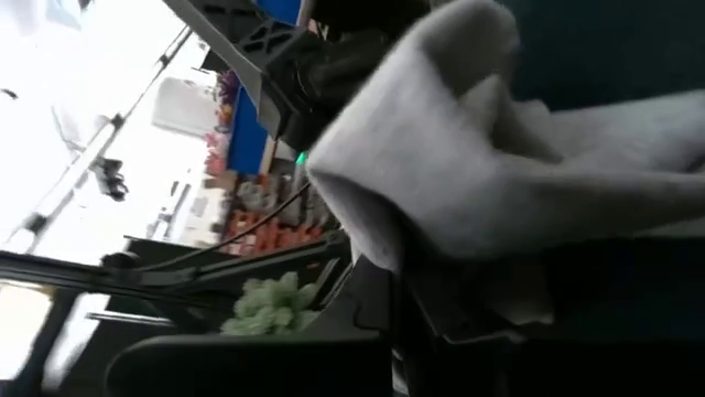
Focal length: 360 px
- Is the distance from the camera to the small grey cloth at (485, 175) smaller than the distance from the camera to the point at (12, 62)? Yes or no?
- yes
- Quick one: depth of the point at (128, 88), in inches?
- approx. 134.0 inches
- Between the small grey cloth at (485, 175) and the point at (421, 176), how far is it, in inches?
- approx. 0.6 inches
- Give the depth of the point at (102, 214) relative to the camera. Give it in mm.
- approx. 3528 millimetres
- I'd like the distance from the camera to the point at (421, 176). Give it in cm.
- approx. 8.8 centimetres
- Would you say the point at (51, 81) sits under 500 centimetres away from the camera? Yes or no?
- yes
